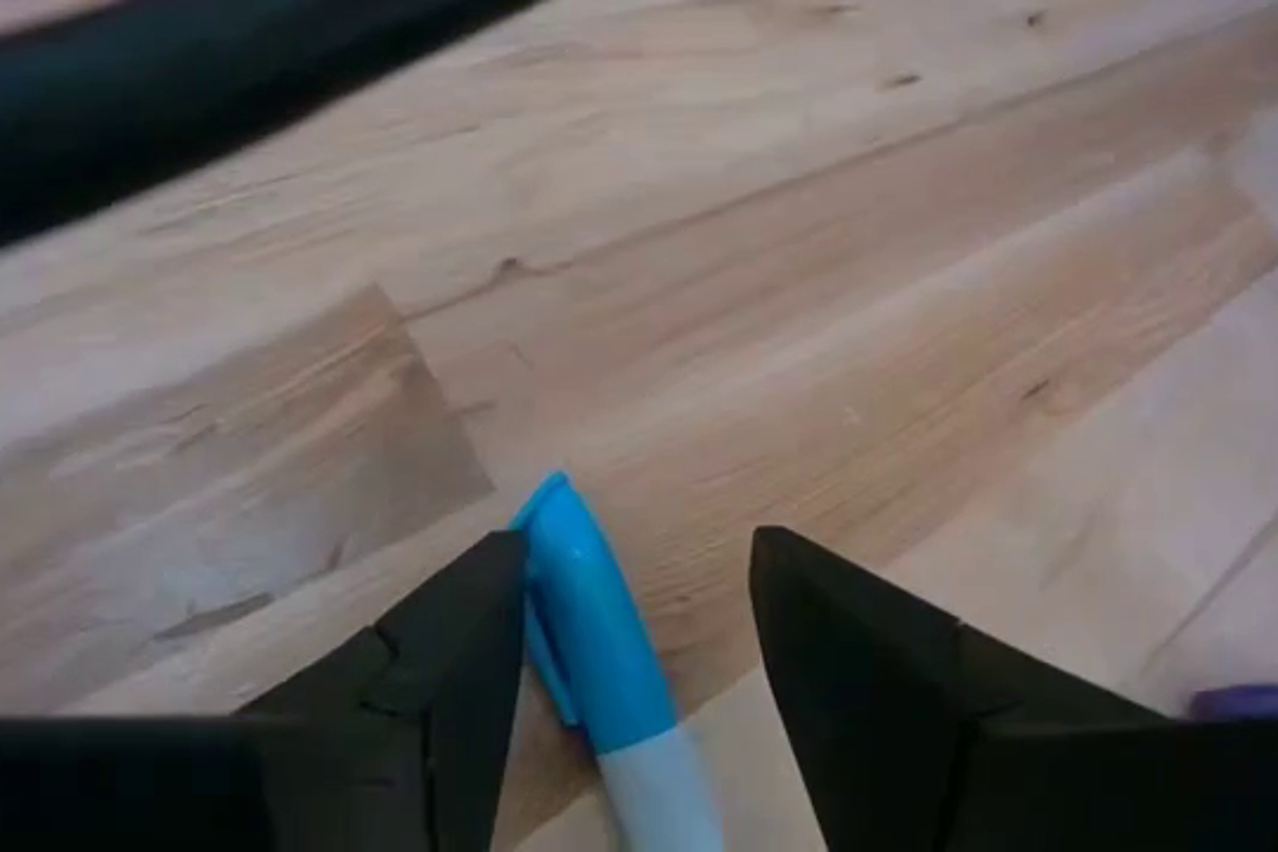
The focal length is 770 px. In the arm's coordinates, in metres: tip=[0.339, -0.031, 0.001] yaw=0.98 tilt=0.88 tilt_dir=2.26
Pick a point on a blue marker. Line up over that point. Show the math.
Blue marker: pixel (595, 652)
Going straight down, the gripper lands at: (621, 584)
Error right in the picture ≈ -0.007 m
Error up in the picture ≈ -0.012 m
Picture right, in the arm's axes = (cos(yaw), sin(yaw)) = (cos(0.98), sin(0.98)) = (0.557, 0.830)
Picture up, in the arm's axes = (-sin(yaw), cos(yaw)) = (-0.830, 0.557)
Move = error right · picture right + error up · picture up = -0.007 · (0.557, 0.830) + (-0.012) · (-0.830, 0.557) = (0.006, -0.012) m
Target = tip + move = (0.339, -0.031) + (0.006, -0.012) = (0.345, -0.043) m
Length of the move = √(0.006² + (-0.012)²) = 0.013 m
Lined up to begin with (within 0.02 m)? 0.013 < 0.02, so yes
